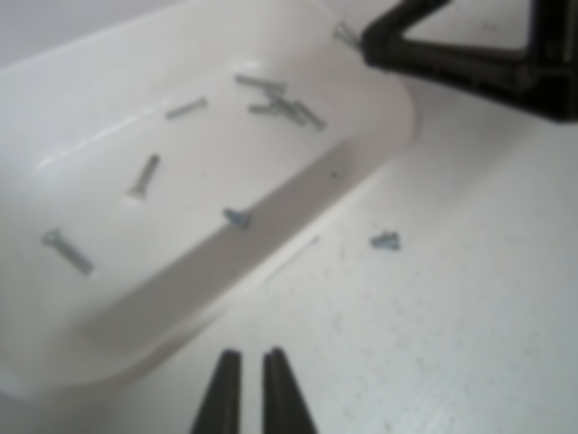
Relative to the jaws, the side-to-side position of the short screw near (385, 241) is 9.0 cm right.
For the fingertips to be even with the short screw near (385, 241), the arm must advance 11.4 cm.
